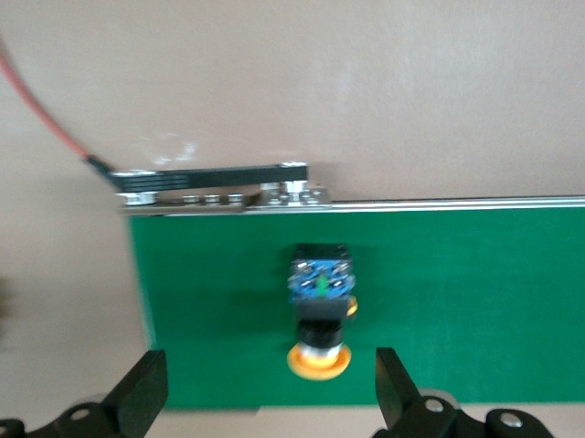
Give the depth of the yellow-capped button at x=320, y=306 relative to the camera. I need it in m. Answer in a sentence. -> The yellow-capped button at x=320, y=306 has a depth from the camera of 0.210m.
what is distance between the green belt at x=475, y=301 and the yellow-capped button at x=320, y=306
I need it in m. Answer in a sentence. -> The green belt at x=475, y=301 and the yellow-capped button at x=320, y=306 sit about 0.109m from each other.
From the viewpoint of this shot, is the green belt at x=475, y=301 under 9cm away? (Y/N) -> N
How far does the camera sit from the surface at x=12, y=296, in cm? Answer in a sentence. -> The surface at x=12, y=296 lies at roughly 31.4cm from the camera.
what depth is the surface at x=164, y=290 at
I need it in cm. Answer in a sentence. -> The surface at x=164, y=290 sits 23.6cm from the camera.
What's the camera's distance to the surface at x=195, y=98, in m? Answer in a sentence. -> From the viewpoint of this photo, the surface at x=195, y=98 is 0.267m away.
